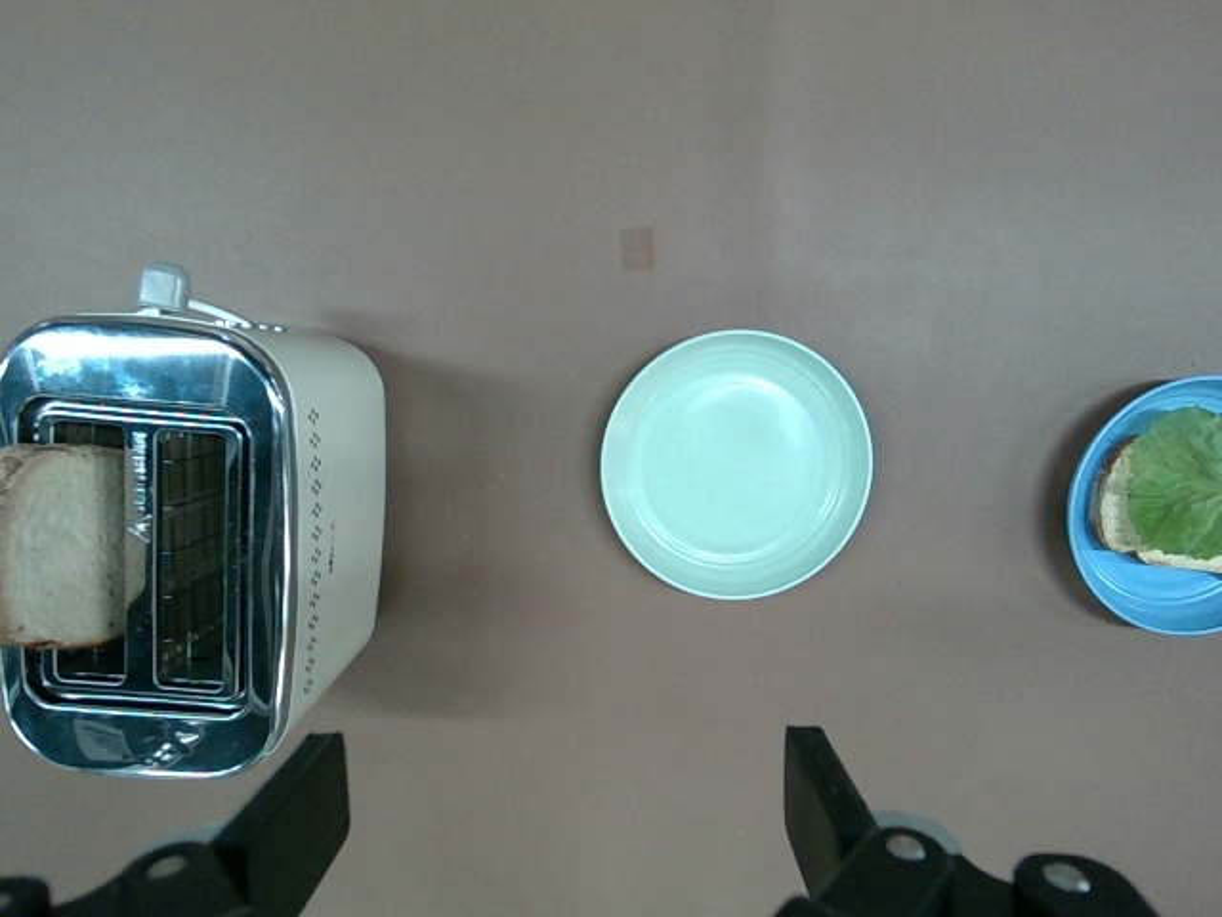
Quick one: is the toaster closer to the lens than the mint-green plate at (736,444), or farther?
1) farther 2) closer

2)

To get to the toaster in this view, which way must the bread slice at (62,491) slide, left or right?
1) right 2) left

1)

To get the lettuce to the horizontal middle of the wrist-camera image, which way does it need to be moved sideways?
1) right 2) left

2)

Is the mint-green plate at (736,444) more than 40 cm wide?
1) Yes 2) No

2)

